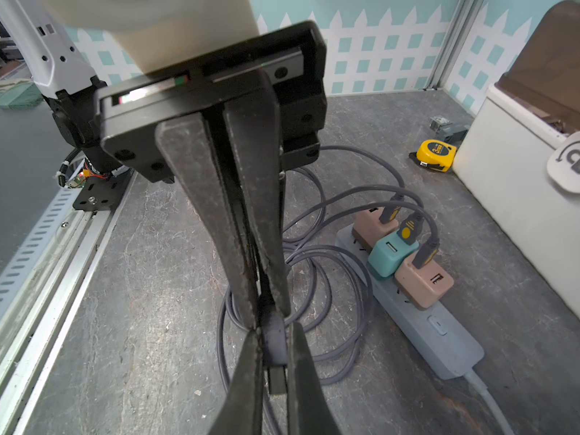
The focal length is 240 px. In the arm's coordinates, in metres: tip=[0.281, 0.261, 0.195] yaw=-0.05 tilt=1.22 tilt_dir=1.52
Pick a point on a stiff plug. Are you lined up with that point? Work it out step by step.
Stiff plug: pixel (273, 350)
Spot straight below the gripper: (270, 349)
Gap right in the picture: about 0.001 m
Gap up in the picture: about -0.002 m
Picture right, in the arm's axes = (cos(yaw), sin(yaw)) = (cos(-0.05), sin(-0.05)) = (0.999, -0.050)
Picture up, in the arm's axes = (-sin(yaw), cos(yaw)) = (0.050, 0.999)
Move = gap right * picture right + gap up * picture up = 0.001 * (0.999, -0.050) + (-0.002) * (0.050, 0.999) = (0.001, -0.002) m
New position = tip + move = (0.281, 0.261) + (0.001, -0.002) = (0.282, 0.259) m
Length of the move = sqrt(0.001^2 + (-0.002)^2) = 0.002 m
Lined up (within 0.02 m)? 0.002 < 0.02, so yes
